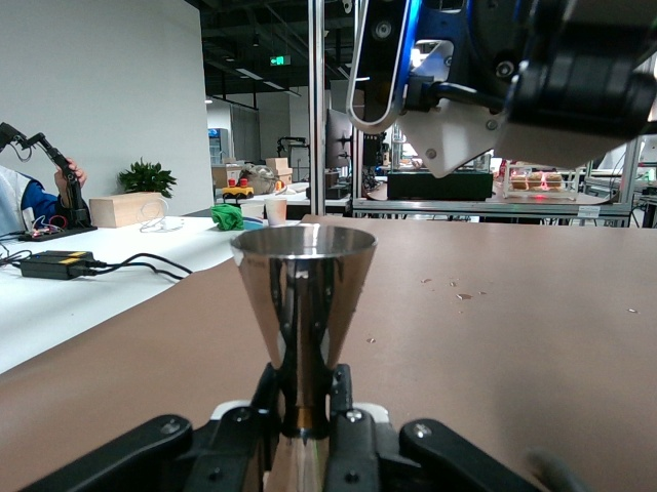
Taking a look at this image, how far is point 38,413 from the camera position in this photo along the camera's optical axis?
0.326 m

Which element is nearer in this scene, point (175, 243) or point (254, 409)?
point (254, 409)

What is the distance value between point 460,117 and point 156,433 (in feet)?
0.673

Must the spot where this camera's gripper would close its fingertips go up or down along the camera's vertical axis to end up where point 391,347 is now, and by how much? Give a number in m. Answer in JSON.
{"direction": "down", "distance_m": 0.045}

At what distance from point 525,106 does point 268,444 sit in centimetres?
14.8

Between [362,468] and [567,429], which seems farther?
[567,429]

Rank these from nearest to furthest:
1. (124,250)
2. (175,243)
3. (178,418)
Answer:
(178,418)
(124,250)
(175,243)

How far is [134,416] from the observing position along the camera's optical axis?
32.3cm

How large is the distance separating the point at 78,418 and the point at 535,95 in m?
0.383

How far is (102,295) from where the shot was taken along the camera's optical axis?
25.09 inches

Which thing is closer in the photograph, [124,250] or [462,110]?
[462,110]

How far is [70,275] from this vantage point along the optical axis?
0.725 meters

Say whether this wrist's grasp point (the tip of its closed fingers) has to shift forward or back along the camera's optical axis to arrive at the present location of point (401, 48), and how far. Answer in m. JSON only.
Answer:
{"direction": "forward", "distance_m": 0.036}

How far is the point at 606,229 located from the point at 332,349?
1.255 meters

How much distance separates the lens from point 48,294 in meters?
0.644

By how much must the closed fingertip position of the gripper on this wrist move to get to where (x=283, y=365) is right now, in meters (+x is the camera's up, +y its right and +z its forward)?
(0.025, -0.005, -0.037)

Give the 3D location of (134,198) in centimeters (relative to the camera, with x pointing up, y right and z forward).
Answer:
(17.4, -65.8, 132.5)

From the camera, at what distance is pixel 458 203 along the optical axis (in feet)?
5.908

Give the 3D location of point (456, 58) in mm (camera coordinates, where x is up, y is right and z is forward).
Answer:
(99, 65, 205)

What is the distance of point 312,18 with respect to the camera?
3.944 ft

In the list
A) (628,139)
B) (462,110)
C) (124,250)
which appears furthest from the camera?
(124,250)

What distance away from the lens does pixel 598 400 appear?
1.115ft

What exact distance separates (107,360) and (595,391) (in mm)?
475

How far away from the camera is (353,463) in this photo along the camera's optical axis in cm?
9.0

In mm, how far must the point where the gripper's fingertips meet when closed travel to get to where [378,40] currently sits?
178

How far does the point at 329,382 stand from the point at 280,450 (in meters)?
0.031

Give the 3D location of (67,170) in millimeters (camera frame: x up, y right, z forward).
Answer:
(239, -791, 1179)
